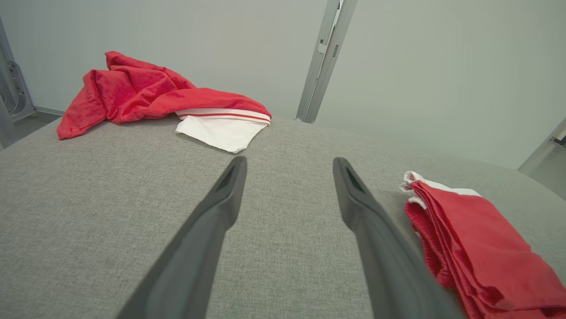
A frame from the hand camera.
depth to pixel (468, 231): 8.7in.
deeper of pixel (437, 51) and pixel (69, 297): Pixel (437, 51).
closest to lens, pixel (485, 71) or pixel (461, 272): Pixel (461, 272).
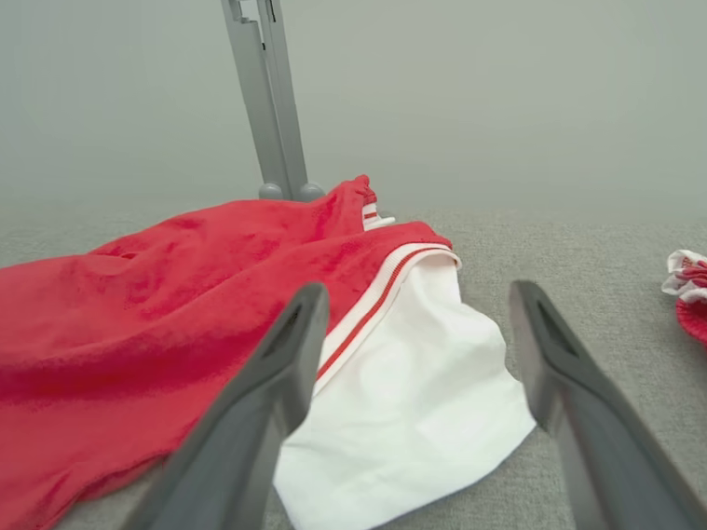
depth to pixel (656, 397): 8.0in.
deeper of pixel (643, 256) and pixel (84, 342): Pixel (643, 256).
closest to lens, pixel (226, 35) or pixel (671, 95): Pixel (671, 95).
